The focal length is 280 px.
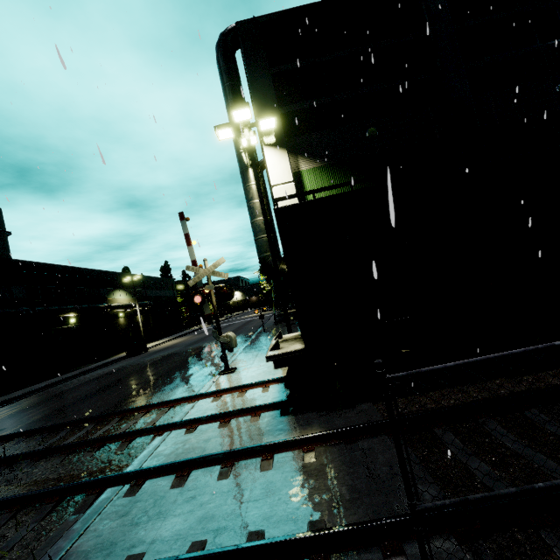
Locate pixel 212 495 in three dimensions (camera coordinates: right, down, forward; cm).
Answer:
(-106, 336, 436)

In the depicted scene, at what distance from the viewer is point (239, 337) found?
27422mm

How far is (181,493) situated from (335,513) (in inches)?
103

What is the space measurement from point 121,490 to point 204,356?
1539 centimetres

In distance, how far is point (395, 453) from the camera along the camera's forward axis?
4418 mm

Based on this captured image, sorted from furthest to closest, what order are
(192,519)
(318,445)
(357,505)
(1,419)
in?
(1,419) → (318,445) → (192,519) → (357,505)

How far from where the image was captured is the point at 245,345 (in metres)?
19.3

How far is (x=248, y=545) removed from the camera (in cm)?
306

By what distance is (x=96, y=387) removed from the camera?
1727 centimetres

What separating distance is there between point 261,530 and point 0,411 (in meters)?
20.8

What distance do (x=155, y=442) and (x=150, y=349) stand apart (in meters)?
31.8

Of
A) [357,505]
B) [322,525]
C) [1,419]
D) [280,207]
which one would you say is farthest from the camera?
[1,419]

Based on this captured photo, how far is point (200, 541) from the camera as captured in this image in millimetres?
3533

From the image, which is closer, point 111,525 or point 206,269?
point 111,525

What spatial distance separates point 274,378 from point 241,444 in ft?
11.2

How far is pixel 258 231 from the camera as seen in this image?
1280 cm

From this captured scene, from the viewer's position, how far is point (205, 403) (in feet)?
29.0

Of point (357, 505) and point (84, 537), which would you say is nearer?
point (357, 505)

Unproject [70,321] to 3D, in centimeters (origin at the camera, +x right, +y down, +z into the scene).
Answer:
(-2200, 436, 2939)

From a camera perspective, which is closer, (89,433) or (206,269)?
(89,433)

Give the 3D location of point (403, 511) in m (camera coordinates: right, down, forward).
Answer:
(1.47, 2.75, 3.33)

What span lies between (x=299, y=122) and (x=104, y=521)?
13660mm

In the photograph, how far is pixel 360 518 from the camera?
11.0ft
